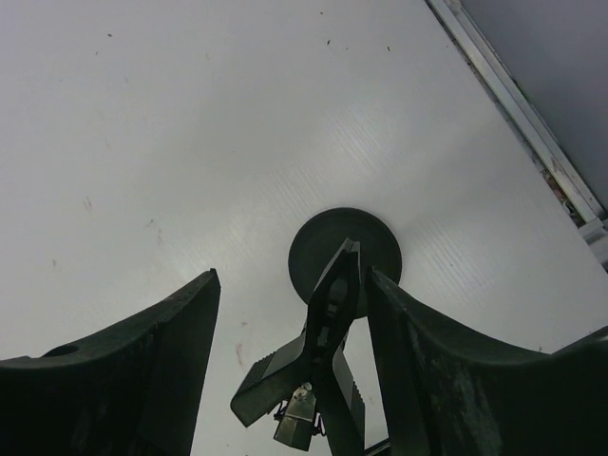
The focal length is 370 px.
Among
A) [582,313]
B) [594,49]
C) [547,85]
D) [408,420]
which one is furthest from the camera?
[582,313]

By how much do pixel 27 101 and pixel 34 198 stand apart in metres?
0.107

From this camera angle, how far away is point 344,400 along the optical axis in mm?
129

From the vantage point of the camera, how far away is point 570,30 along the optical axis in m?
0.262

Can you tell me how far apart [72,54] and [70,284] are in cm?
25.2

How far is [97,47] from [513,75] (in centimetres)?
41.5

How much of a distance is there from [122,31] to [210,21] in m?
0.097

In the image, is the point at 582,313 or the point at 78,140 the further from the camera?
the point at 78,140

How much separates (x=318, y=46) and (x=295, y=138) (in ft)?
0.291

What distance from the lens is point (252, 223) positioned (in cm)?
38.2

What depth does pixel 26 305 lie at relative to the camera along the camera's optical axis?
17.18 inches

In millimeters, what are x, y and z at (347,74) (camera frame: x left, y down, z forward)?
(-38, -147, 351)

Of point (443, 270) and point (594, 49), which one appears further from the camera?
point (443, 270)

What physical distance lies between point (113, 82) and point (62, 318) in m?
0.275

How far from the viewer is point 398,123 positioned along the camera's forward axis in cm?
34.9

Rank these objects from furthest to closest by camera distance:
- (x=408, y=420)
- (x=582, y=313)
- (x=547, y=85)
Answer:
(x=582, y=313), (x=547, y=85), (x=408, y=420)

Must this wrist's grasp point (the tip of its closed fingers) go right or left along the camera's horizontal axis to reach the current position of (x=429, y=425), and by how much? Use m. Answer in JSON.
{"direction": "right", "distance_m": 0.030}

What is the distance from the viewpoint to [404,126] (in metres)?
0.348

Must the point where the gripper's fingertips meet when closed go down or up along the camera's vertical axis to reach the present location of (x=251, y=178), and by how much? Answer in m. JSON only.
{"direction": "up", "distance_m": 0.072}

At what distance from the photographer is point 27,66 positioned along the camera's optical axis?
0.402m

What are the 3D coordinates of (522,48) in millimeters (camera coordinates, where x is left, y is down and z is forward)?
(-186, -156, 317)

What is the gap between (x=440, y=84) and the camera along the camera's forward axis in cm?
33.9

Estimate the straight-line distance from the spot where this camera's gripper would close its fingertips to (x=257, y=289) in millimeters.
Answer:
248

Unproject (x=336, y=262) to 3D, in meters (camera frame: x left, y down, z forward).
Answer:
(-0.010, 0.011, 0.124)

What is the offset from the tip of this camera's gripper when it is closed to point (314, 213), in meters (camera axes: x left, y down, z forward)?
(-0.014, -0.036, 0.221)

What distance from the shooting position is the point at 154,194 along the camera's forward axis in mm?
395
